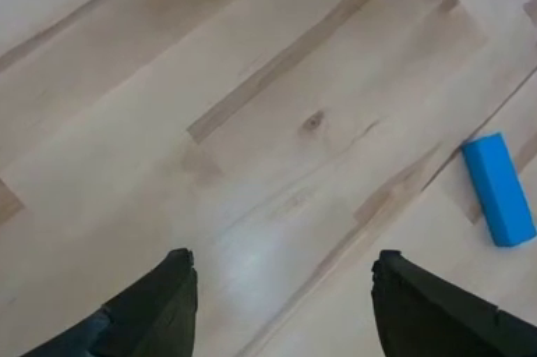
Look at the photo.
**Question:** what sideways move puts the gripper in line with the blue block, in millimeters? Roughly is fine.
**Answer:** right by 152

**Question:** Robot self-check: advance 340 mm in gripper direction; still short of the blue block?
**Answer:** Nope.

